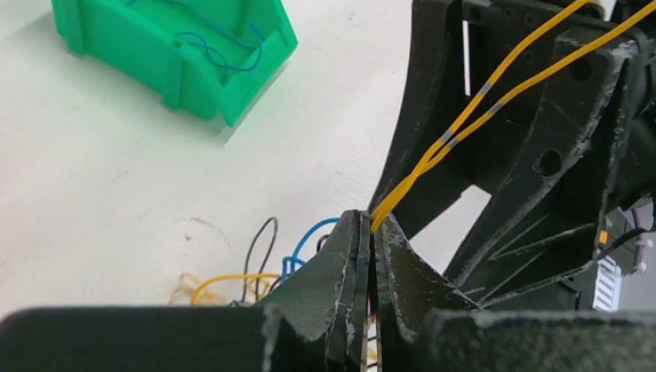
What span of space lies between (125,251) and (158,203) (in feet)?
0.141

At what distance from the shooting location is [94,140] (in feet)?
1.304

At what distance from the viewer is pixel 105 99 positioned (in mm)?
418

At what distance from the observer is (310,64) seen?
0.505 metres

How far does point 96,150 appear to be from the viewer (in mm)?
394

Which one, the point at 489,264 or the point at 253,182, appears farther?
the point at 253,182

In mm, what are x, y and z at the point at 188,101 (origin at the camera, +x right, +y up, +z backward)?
(-114, 70, -419)

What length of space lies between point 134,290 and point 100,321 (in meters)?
0.342

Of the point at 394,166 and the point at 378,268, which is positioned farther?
the point at 394,166

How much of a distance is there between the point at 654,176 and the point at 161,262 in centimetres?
41.3

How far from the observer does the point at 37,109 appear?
39.7cm

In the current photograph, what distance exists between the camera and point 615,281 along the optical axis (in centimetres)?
48.2

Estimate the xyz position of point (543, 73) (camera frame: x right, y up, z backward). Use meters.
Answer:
(0.072, 0.037, -0.158)

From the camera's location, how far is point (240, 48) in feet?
1.590

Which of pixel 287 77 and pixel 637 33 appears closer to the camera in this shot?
pixel 637 33

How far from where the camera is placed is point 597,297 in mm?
465

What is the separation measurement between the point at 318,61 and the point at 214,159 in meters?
0.163

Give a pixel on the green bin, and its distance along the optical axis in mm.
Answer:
[110,42], 406 mm
